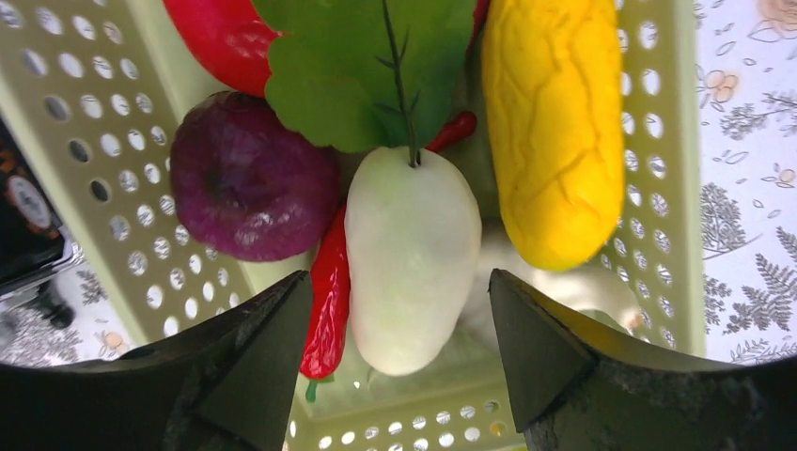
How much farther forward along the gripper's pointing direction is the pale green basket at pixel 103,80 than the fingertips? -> 0.068 metres
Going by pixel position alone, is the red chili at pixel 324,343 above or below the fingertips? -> below
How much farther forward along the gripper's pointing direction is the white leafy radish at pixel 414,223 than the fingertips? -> 0.019 metres
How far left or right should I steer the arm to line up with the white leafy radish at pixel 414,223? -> 0.005 metres to the right
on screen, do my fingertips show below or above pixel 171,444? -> above
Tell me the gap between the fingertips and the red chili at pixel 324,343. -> 0.073 metres
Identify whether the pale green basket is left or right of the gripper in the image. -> left
